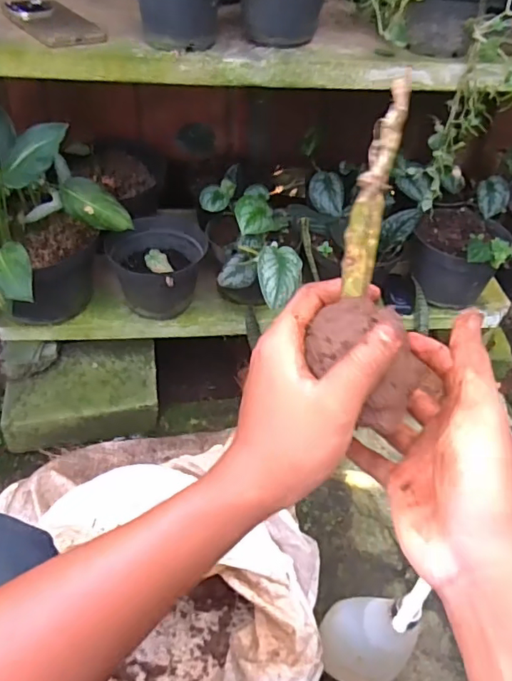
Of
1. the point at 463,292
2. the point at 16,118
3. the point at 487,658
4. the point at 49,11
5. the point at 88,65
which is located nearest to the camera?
the point at 487,658

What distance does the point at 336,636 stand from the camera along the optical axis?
669 millimetres

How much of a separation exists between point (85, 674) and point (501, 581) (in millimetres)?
206

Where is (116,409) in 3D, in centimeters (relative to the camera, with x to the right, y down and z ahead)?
(-23.5, 11.6, 88.8)

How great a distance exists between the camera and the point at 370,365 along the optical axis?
0.29 m

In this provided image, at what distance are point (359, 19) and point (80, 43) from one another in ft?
1.35

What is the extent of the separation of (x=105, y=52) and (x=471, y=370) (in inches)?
22.83

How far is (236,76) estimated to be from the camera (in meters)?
0.66

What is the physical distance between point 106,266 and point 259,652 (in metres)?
0.64

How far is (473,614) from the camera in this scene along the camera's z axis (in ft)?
0.87

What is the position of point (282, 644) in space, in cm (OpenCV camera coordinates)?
(3.3, 37.4, 65.8)

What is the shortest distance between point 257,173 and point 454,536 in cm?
102.3

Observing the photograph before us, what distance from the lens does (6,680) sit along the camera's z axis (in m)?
0.24

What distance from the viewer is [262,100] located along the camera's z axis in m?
1.10

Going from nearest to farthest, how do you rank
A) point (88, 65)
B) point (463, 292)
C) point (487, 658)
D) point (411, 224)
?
point (487, 658), point (88, 65), point (411, 224), point (463, 292)

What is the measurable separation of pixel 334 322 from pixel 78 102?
3.505 feet

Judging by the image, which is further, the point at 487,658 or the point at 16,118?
the point at 16,118

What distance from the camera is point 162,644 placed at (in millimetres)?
719

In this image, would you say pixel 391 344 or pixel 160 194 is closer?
pixel 391 344

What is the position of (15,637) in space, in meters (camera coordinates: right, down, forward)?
(-0.113, 0.140, 0.248)

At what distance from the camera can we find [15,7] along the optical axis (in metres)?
0.69

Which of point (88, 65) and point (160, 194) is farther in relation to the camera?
point (160, 194)

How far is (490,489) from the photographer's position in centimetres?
25.7
